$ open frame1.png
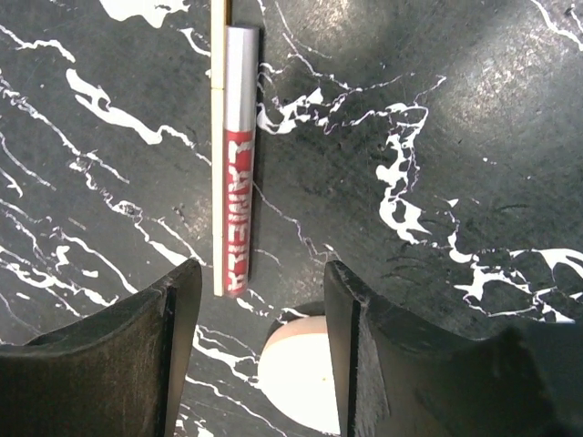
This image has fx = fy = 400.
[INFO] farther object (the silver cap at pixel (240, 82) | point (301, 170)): point (301, 170)
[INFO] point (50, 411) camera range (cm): 5.2
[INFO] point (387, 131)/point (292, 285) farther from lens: point (292, 285)
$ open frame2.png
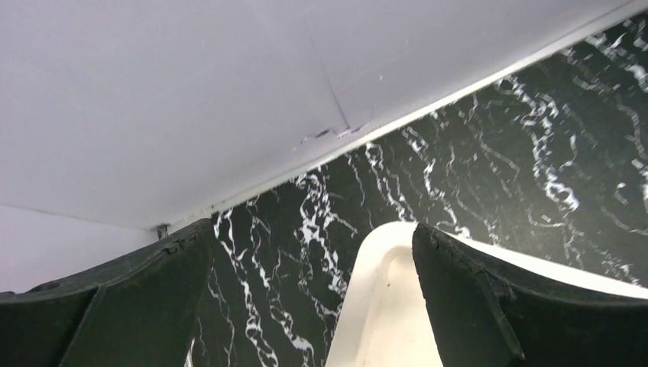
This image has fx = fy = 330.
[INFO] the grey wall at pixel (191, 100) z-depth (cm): 35.7
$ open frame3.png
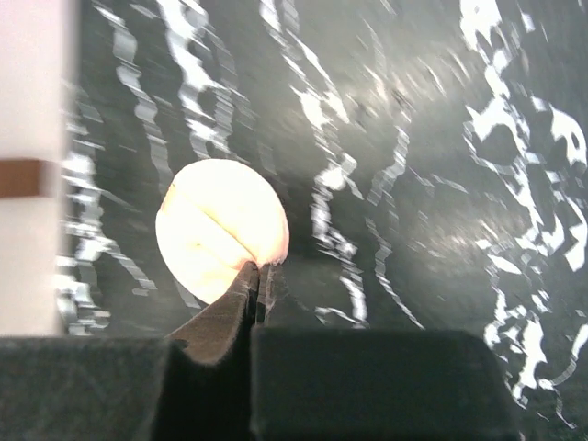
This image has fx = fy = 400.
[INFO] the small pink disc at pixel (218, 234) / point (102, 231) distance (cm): 13.5
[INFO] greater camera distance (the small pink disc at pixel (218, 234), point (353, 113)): point (353, 113)
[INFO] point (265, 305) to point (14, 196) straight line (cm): 18.1
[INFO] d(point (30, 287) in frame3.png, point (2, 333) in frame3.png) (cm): 3.0
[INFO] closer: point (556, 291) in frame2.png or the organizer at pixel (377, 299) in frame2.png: point (556, 291) in frame2.png
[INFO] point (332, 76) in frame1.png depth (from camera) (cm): 15.9
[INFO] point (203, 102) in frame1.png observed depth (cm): 17.5
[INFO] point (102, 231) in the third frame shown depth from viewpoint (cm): 25.6
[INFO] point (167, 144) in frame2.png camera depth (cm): 40.5
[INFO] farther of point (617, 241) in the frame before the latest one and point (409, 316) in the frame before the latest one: point (617, 241) in the frame before the latest one
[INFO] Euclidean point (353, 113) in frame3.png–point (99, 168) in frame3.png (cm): 16.0
